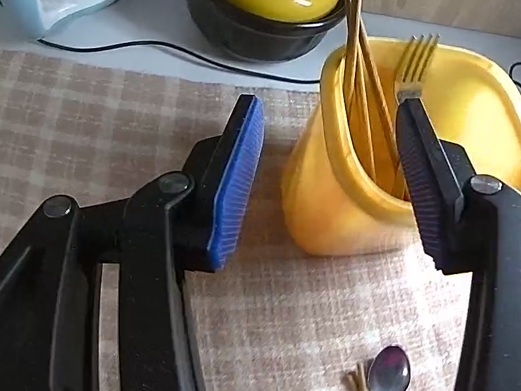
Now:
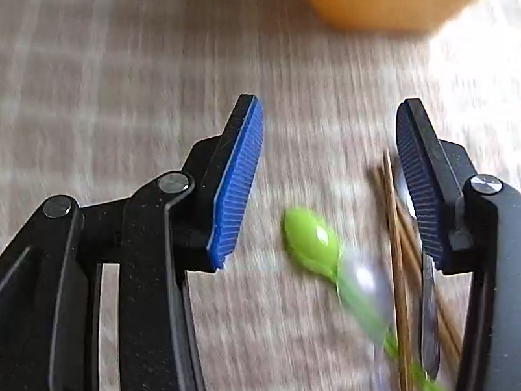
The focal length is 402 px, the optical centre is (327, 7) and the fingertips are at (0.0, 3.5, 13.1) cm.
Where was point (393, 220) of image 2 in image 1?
out of view
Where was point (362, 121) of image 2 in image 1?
[338, 337]
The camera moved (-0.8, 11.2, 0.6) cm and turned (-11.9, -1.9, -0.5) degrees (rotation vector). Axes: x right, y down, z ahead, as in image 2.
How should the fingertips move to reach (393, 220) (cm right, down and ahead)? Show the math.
In image 1: out of view, so can't triangulate
Estimated depth ≈ 21.1 cm
Right of the camera ≈ 3.9 cm
Down from the camera ≈ 12.6 cm
Offset = (right, down, depth) - fingertips = (3.9, 12.6, 21.1) - (0.0, 3.5, 13.1) = (3.9, 9.1, 8.0) cm
If I closed now, would that point be between the fingertips? no
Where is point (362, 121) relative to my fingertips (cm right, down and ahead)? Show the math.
In image 1: (338, 337)
Lens distortion: too large to triangulate
Estimated depth ≈ 24.9 cm
Right of the camera ≈ 2.2 cm
Down from the camera ≈ 7.3 cm
Offset = (right, down, depth) - fingertips = (2.2, 7.3, 24.9) - (0.0, 3.5, 13.1) = (2.2, 3.8, 11.8) cm
If I closed now, would that point be between the fingertips? no
